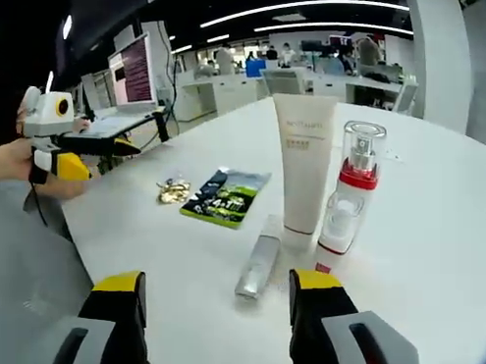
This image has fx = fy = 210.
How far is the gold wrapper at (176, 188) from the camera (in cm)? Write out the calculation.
True span ~ 6.7 cm
Opposite edges: (159, 190), (190, 188)
Apparent span = sqrt((190 - 159)**2 + (190 - 188)**2) = 31 px
Depth = focal length * true span / apparent span = 210 * 6.7 / 31 = 45.4 cm
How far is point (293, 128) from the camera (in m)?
0.181
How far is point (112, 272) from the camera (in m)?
0.261
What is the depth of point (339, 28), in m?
4.123
